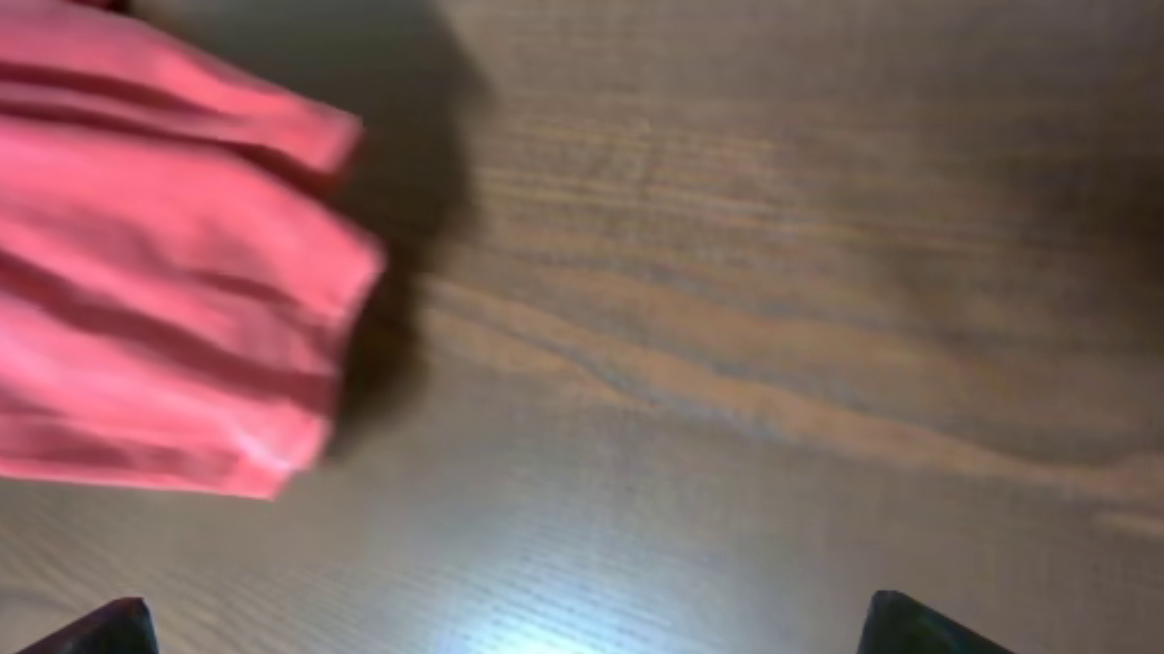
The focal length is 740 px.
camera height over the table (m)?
The lens's height over the table is 0.284 metres.
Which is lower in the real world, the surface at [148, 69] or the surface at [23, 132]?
Of the surface at [148, 69] and the surface at [23, 132], the surface at [148, 69] is lower.
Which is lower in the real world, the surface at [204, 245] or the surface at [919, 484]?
Of the surface at [204, 245] and the surface at [919, 484], the surface at [919, 484] is lower.
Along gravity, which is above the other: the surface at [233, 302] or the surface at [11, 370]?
Of the surface at [233, 302] and the surface at [11, 370], the surface at [11, 370] is higher.
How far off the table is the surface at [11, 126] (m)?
The surface at [11, 126] is 0.131 metres above the table.
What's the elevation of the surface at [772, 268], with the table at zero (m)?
Measured up from the table, the surface at [772, 268] is at 0.000 metres.
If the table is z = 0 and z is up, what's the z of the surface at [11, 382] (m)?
Relative to the table, the height of the surface at [11, 382] is 0.119 metres.
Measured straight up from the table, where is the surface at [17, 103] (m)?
Measured up from the table, the surface at [17, 103] is at 0.127 metres.
